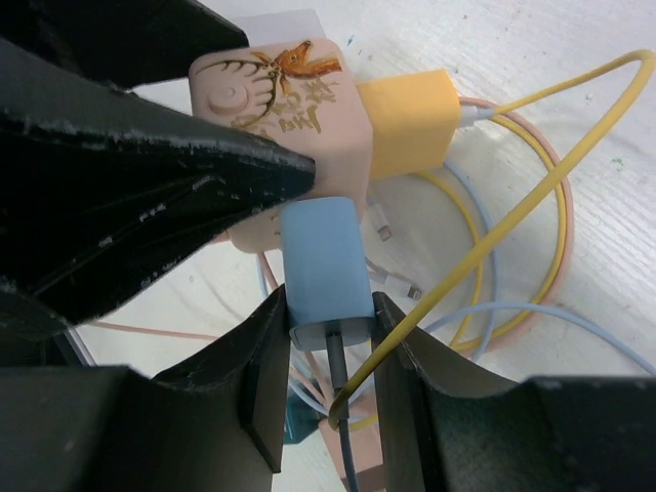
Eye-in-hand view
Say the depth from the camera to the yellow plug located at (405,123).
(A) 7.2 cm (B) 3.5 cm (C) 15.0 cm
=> C
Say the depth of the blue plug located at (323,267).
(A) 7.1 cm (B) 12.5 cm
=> B
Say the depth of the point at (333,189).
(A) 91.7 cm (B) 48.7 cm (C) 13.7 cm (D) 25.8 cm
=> C
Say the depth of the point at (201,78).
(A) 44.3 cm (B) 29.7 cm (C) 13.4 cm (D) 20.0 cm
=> C
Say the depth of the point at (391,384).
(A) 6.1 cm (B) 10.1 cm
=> B
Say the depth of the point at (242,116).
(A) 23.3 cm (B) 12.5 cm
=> B
